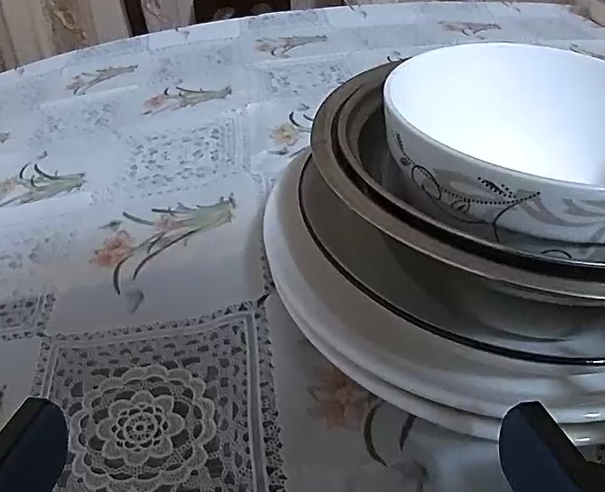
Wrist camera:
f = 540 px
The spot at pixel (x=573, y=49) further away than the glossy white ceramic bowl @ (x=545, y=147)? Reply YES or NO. YES
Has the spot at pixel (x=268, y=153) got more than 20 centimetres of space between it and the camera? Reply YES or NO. YES
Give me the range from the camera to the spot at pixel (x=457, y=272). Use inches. 5.0 inches
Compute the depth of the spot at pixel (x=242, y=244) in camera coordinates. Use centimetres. 25.7 centimetres
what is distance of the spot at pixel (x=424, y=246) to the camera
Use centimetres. 12.9 centimetres
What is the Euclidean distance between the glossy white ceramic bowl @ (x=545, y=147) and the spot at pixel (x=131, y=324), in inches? 7.5 inches
